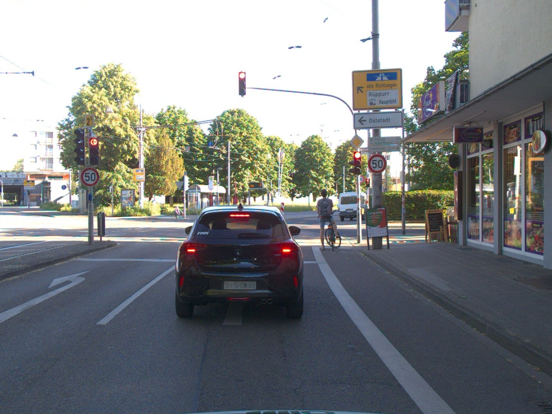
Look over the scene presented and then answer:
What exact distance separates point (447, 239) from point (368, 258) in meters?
5.09

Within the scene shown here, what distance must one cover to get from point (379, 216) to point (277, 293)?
105 ft

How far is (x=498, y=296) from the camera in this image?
8.19m

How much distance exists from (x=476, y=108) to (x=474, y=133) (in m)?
1.99

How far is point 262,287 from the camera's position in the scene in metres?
6.88

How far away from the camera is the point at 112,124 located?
56.9 m

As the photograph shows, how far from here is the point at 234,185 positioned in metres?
76.1

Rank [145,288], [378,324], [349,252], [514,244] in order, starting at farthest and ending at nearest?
[349,252], [514,244], [145,288], [378,324]

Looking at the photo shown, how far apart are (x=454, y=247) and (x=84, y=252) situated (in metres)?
10.2

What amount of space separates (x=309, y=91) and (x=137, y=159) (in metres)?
44.9

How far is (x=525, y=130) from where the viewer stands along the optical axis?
41.0 feet

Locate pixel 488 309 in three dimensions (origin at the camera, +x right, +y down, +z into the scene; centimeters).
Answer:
(278, 128, 740)

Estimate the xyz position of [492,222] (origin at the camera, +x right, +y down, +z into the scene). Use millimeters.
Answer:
(5695, 384, 14800)

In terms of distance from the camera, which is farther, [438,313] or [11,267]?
[11,267]

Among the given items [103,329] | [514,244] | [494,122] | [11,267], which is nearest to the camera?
[103,329]

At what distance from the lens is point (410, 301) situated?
8.75 meters

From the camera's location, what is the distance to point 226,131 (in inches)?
2892

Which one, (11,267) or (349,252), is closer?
(11,267)

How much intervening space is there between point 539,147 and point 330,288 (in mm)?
5110

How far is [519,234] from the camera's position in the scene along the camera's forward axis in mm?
12966

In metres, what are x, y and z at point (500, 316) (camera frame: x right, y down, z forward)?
(2.78, 1.29, 6.99)

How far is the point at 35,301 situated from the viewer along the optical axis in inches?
327

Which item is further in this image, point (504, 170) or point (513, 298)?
point (504, 170)
